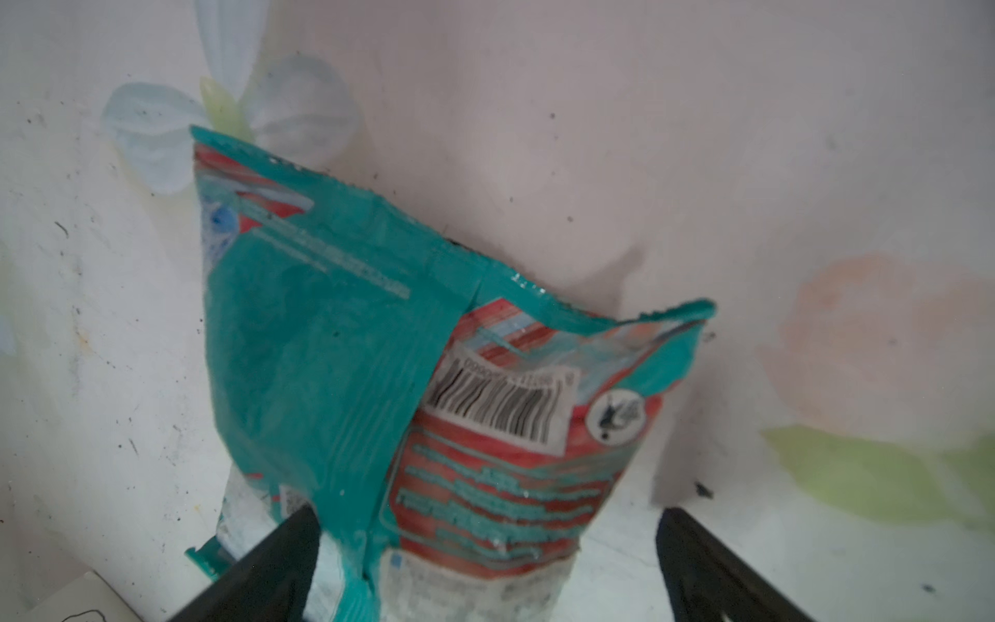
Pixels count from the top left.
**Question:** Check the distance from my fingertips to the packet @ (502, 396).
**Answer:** Approximately 0.04 m.

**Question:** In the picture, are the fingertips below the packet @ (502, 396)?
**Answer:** Yes.

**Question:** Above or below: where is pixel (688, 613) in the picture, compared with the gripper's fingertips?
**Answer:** Below.

